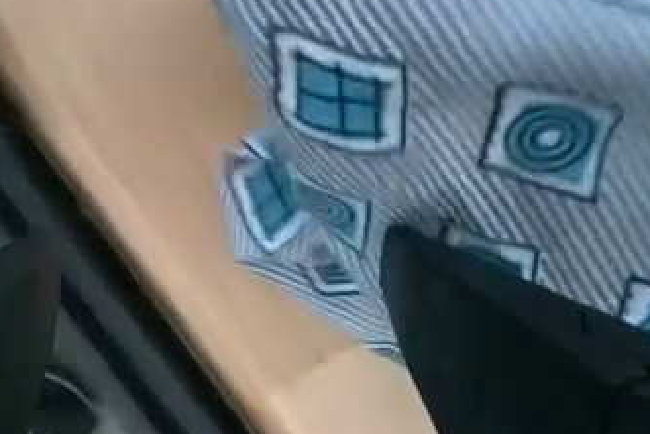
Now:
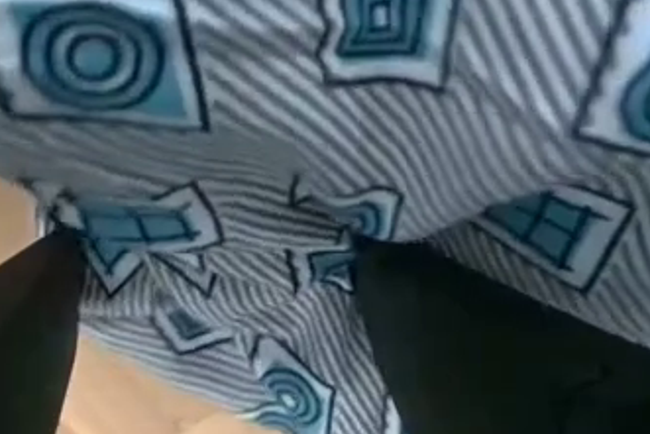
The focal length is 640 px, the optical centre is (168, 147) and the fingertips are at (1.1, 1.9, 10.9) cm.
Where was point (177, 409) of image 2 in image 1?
[322, 337]
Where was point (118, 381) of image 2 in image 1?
[276, 308]
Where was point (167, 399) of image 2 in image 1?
[315, 327]
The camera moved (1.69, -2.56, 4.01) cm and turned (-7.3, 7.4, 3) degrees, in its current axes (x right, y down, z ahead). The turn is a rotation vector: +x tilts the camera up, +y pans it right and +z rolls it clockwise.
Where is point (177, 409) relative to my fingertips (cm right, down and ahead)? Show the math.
Same point in image 1: (322, 337)
Lens distortion: small
With the camera's turn undone = (322, 337) rotated by (7.3, -7.4, -3) degrees = (241, 242)
Shift in y = 242 - 409 = -167 px
Pixels from centre = 242 - 147 = 95 px
Depth = (focal length * move down - pixels from centre * move ahead) / shift = (640 * (-2.56) - 95 * 4.01) / (-167) = (-1638.4 - 380.95) / (-167) = -2019.35 / (-167) = 12.1 cm
Right of the camera = (x - centre x) * depth / focal length = (177 - 168) * 12.1 / 640 = 0.2 cm
Down from the camera = (y - centre y) * depth / focal length = (409 - 147) * 12.1 / 640 = 5.0 cm
From the fingertips = (right, down, depth) - fingertips = (0.2, 5.0, 12.1) - (1.1, 1.9, 10.9) = (-0.9, 3.1, 1.2) cm
Between the fingers? no
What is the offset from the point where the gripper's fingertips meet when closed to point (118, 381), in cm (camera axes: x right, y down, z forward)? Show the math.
Same point in image 1: (276, 308)
Lens distortion: small
With the camera's turn undone = (276, 308) rotated by (7.3, -7.4, -3) degrees = (197, 218)
Shift in y = 218 - 381 = -163 px
Pixels from centre = 218 - 147 = 71 px
Depth = (focal length * move down - pixels from centre * move ahead) / shift = (640 * (-2.56) - 71 * 4.01) / (-163) = (-1638.4 - 284.71) / (-163) = -1923.11 / (-163) = 11.8 cm
Right of the camera = (x - centre x) * depth / focal length = (118 - 168) * 11.8 / 640 = -0.9 cm
Down from the camera = (y - centre y) * depth / focal length = (381 - 147) * 11.8 / 640 = 4.3 cm
From the fingertips = (right, down, depth) - fingertips = (-0.9, 4.3, 11.8) - (1.1, 1.9, 10.9) = (-2.0, 2.4, 0.9) cm
Between the fingers? no
